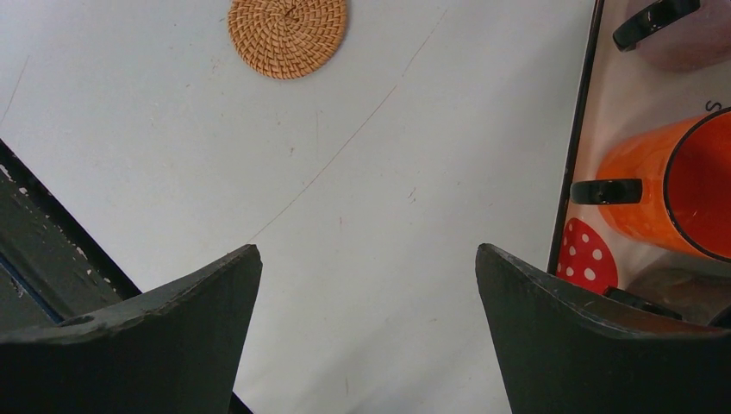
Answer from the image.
The distance between the lens and the orange handled mug at (663, 199) is 20.2 centimeters.
Measured from the camera, the tray at (608, 113) is 28.3 centimeters away.
The distance from the camera to the spot at pixel (153, 235) is 32.5 centimeters.
